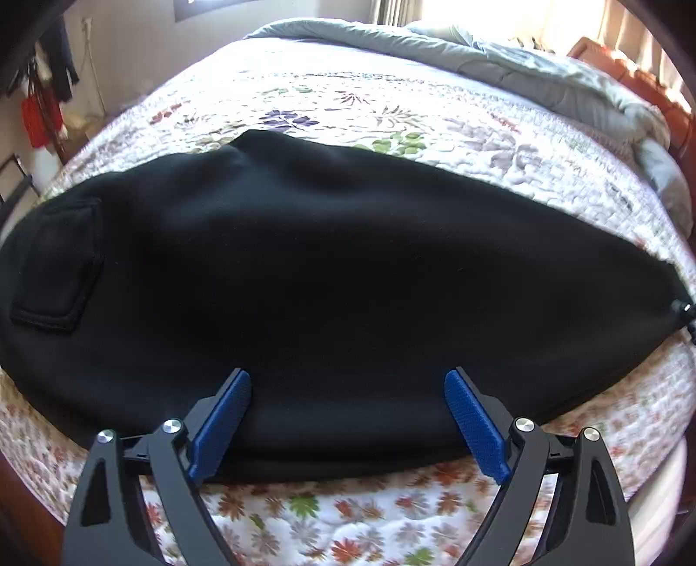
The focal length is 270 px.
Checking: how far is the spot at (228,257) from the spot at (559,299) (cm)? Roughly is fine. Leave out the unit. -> 19
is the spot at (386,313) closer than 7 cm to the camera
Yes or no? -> No
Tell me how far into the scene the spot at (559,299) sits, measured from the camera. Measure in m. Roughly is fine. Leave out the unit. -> 0.13
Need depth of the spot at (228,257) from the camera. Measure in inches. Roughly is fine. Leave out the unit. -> 5
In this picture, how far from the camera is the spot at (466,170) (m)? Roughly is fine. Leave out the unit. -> 0.22
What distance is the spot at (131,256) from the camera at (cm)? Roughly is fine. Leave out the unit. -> 11
